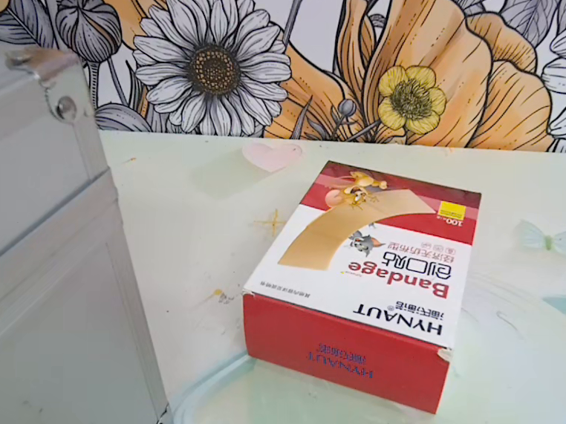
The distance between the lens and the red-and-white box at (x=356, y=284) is 24.5 cm.
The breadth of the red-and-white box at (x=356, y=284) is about 10.0 cm.
